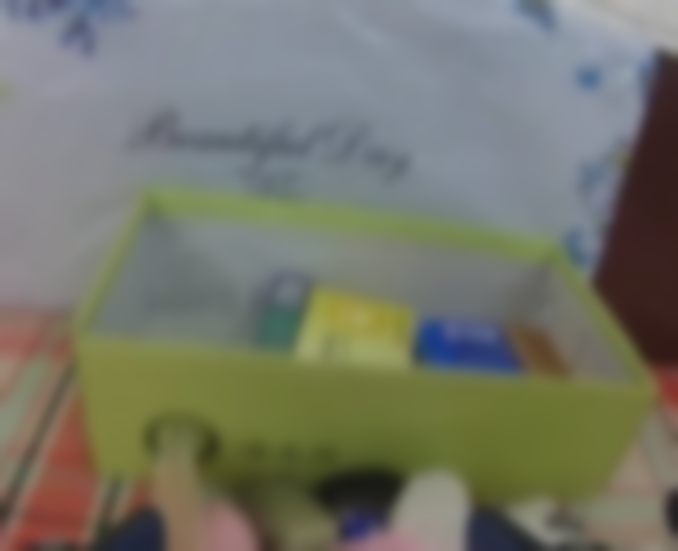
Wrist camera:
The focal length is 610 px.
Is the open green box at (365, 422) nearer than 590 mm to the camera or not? yes
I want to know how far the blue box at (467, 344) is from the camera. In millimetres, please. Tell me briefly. Maybe 334 mm.
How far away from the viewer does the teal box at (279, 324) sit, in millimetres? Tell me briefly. About 355 mm from the camera.
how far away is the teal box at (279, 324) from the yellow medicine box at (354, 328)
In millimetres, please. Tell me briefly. I'd say 44 mm.
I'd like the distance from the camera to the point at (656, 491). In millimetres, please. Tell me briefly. It's roughly 332 mm from the lens.
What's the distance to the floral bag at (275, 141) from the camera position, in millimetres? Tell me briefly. It's roughly 365 mm from the lens.
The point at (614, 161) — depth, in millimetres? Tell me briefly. The point at (614, 161) sits about 387 mm away.
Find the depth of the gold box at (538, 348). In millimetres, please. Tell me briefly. Approximately 379 mm.
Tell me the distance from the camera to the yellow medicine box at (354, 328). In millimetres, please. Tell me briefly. I'd say 357 mm.
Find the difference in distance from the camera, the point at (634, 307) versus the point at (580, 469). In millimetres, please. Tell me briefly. Looks like 151 mm.
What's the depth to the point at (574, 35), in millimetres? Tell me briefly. Close to 345 mm.
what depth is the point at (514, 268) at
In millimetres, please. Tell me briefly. 412 mm.
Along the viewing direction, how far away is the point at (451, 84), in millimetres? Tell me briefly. 356 mm from the camera.
